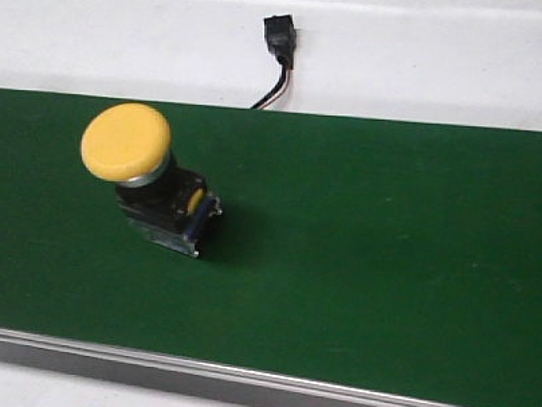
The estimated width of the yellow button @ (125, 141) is 0.035 metres.
